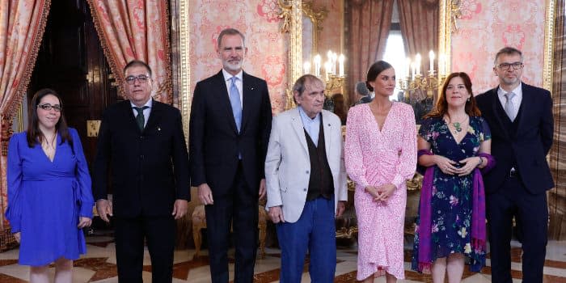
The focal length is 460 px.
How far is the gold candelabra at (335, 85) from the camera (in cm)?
457.0
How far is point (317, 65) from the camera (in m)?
4.57
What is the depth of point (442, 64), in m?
4.63
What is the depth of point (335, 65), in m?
4.56
